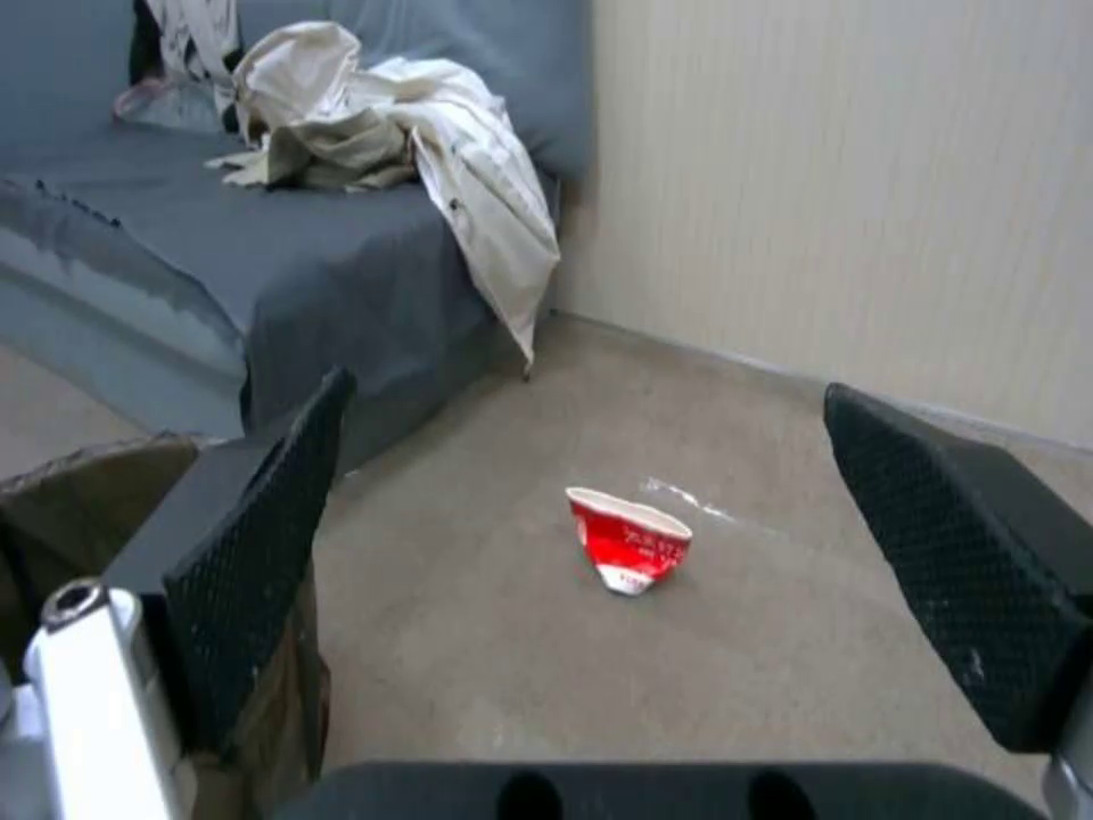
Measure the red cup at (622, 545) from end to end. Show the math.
Physical size ≈ 13.1 cm
Endpoints: (577, 532), (679, 563)
Apparent size = √((679 − 577)² + (563 − 532)²) = 107 px
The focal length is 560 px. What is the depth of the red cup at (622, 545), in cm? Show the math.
Distance from the camera = focal length × physical size ÷ apparent size = 560 × 13.1 ÷ 107 = 68.6 cm
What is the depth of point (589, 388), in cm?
110.2
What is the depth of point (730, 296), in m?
1.149
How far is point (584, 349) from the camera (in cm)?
122.4
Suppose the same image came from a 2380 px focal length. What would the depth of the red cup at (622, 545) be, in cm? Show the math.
Distance from the camera = focal length × physical size ÷ apparent size = 2380 × 13.1 ÷ 107 = 291.4 cm
